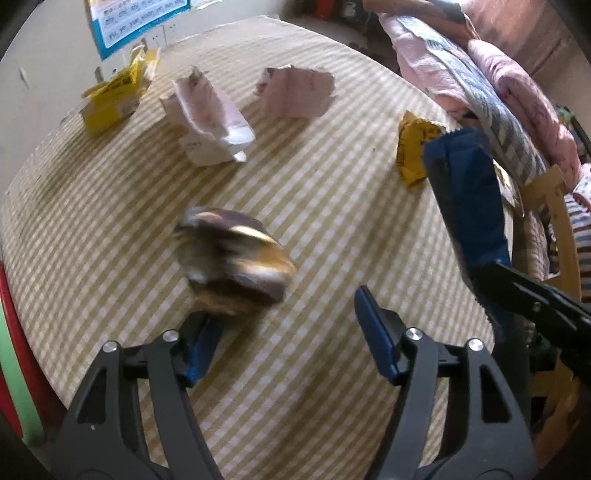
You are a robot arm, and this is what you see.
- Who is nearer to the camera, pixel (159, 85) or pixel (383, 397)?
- I'd say pixel (383, 397).
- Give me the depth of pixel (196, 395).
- I'd estimate 9.7 centimeters.
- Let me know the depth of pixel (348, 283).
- Pixel (348, 283) sits about 13.8 centimeters away.
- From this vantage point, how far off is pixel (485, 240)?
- Somewhere near 9.1 centimeters.
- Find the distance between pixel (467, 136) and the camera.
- Approximately 8.8 centimeters.
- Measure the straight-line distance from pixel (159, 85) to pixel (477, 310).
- Around 38.7 centimeters, point to point.
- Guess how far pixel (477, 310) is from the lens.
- Roughly 14.9 centimeters from the viewpoint.
